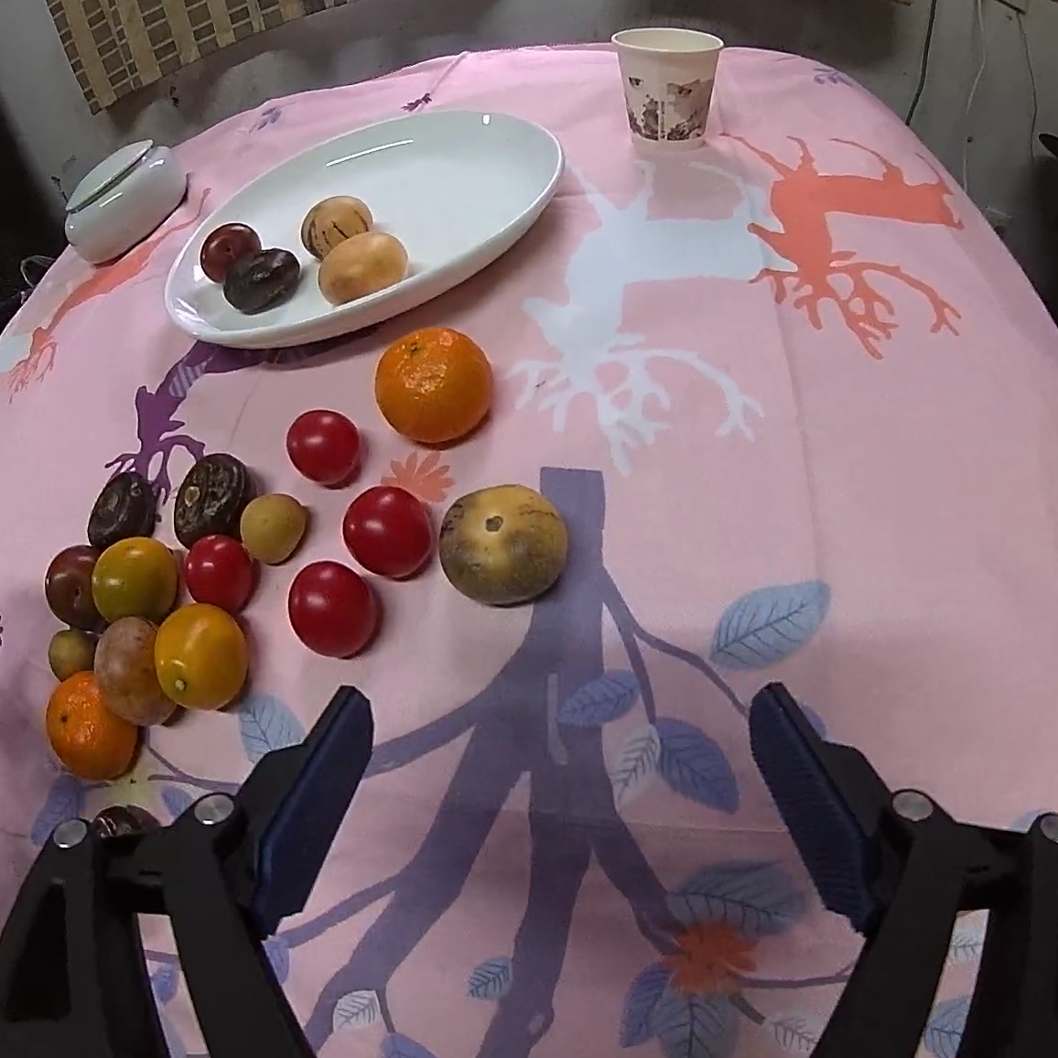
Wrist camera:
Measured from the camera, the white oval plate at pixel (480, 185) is 0.305 m away.
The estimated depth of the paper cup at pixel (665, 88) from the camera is 0.265 m.
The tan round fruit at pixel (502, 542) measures 0.041 m across.
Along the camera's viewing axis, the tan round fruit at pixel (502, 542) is 0.172 m out.
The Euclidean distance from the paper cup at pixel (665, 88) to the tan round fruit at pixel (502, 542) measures 0.313 m.
